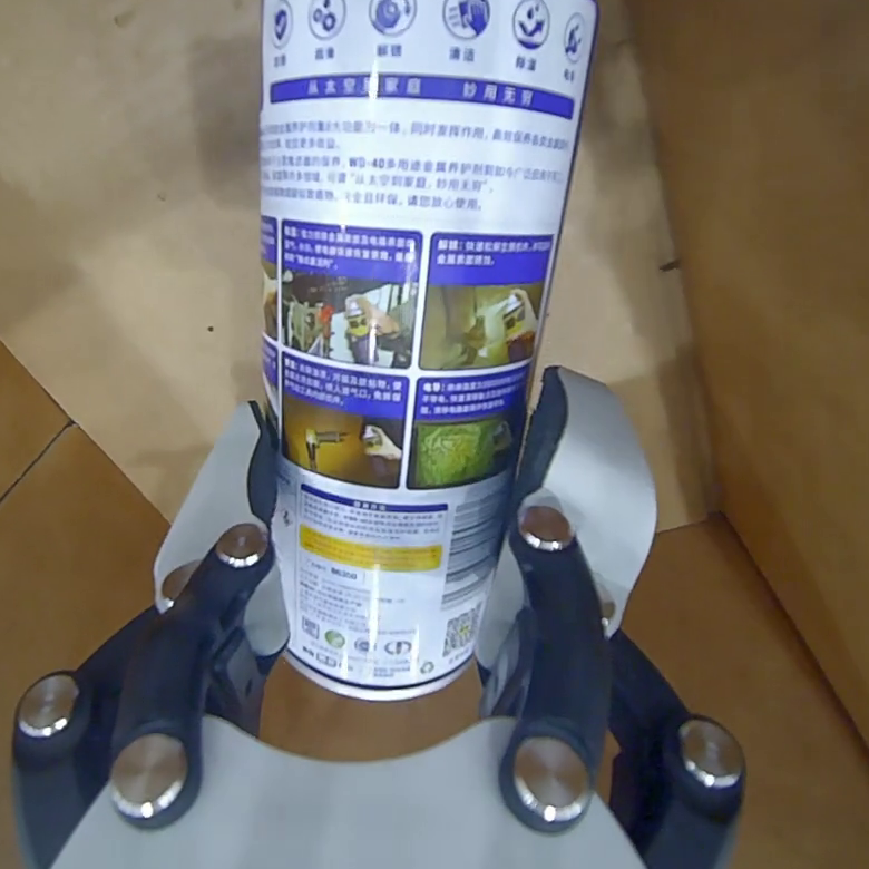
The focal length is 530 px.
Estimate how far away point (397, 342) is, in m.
0.084
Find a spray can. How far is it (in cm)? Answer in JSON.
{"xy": [429, 15], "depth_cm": 6.7}
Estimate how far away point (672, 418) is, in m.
0.184
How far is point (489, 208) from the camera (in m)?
0.077
